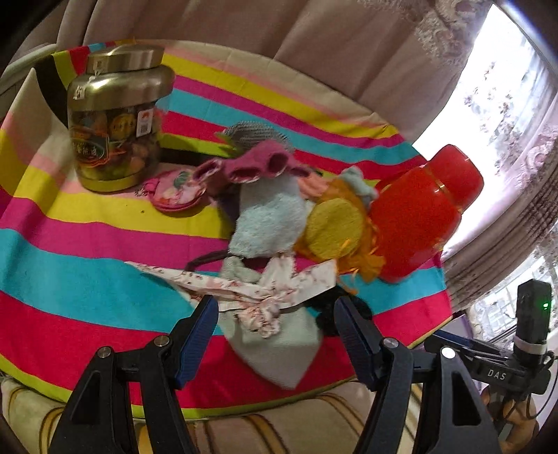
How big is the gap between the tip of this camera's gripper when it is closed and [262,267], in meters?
0.10

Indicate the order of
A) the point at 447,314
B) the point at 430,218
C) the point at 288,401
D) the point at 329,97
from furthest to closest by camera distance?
the point at 329,97 > the point at 447,314 > the point at 430,218 > the point at 288,401

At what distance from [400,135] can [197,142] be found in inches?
23.05

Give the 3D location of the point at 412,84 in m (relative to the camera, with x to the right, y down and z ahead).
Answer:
(0.404, -0.457, 0.409)

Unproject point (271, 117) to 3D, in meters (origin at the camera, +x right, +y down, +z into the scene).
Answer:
(-0.010, -0.293, 0.459)

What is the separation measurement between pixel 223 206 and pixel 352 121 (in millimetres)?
517

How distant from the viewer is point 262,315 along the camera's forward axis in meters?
0.17

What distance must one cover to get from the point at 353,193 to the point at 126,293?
280 mm

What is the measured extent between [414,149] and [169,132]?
630mm

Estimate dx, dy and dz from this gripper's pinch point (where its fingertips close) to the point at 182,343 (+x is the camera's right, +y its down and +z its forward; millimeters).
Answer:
(-37, 7, -58)

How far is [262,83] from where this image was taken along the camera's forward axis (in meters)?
0.42

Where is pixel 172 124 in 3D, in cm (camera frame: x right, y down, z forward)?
(-19.3, -21.5, 32.5)

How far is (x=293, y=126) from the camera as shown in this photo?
19.24 inches

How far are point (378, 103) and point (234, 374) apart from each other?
743 mm

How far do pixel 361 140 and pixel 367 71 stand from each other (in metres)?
0.22

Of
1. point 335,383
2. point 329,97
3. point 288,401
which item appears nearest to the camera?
point 288,401

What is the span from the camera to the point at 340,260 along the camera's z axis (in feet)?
0.90

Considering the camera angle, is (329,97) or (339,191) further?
(329,97)

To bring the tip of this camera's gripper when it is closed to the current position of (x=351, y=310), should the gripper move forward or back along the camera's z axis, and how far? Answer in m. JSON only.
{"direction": "back", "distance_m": 0.034}

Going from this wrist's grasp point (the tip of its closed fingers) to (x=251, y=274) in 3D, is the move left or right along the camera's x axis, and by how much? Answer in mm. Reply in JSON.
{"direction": "left", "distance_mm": 22}

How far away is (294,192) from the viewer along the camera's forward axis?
0.20m

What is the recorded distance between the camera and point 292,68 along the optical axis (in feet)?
1.38

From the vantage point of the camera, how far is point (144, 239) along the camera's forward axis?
0.19m

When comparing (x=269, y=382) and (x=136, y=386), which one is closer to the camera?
(x=136, y=386)

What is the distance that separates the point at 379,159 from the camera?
1.774ft

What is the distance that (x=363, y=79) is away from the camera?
45.9cm

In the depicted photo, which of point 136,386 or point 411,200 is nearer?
point 136,386
